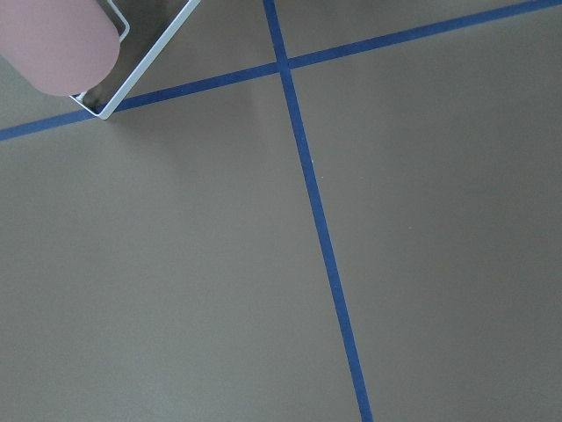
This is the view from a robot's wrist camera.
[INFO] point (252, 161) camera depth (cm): 37.1
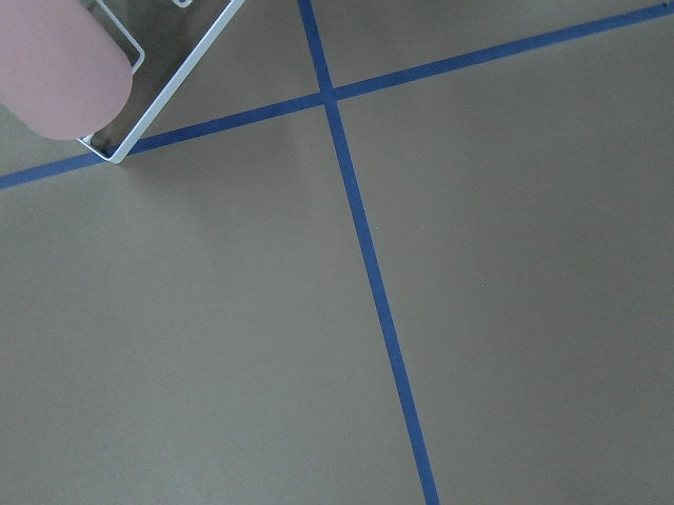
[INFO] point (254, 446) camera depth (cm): 37.5
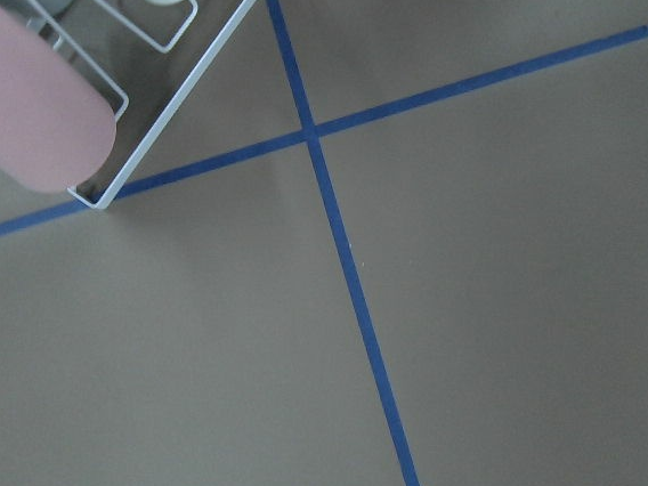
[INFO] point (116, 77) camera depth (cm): 41.1
